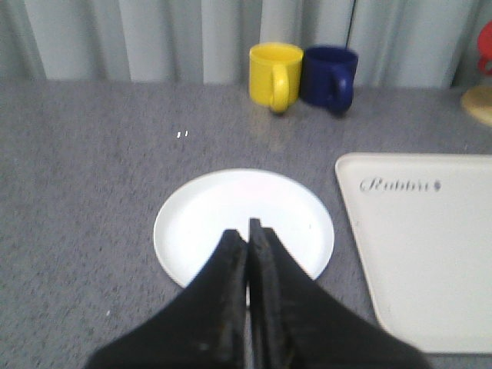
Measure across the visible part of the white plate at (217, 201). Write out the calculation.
True size ≈ 18.6 cm
Edge pixels: (154, 231), (330, 220)
Size in pixels = √((330 - 154)² + (231 - 220)²) = 176 px
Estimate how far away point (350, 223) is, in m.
0.412
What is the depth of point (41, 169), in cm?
49.8
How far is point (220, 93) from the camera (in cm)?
67.2
